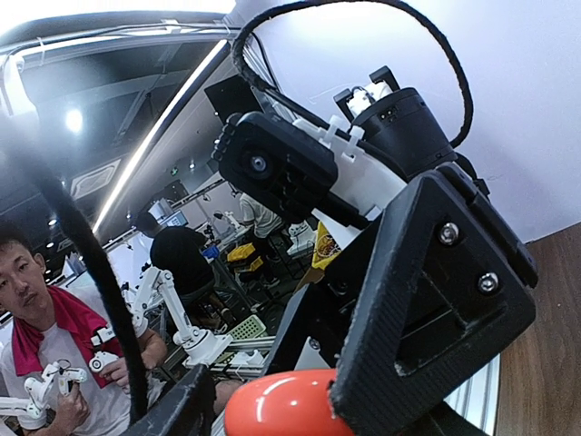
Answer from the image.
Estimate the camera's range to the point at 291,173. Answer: 13.0 centimeters
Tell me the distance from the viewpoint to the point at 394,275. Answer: 7.0 centimeters
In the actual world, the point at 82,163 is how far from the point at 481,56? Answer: 382.6 centimeters
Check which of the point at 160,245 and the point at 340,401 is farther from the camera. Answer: the point at 160,245
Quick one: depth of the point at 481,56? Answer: 45.6 centimeters
